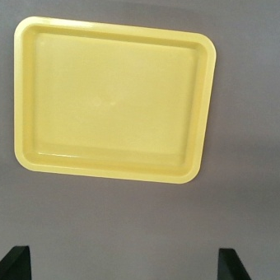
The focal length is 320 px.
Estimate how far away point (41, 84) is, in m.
0.566
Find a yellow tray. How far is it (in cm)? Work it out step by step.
Location: (109, 100)
Endpoints: (14, 92), (208, 111)
Span in pixels = sqrt((208 - 14)^2 + (111 - 92)^2) = 195 px
Actual span ≈ 33.6 cm
Depth = focal length * actual span / span in pixels = 320 * 33.6 / 195 = 55.1 cm
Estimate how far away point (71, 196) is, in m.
0.620
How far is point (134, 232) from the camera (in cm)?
64.1
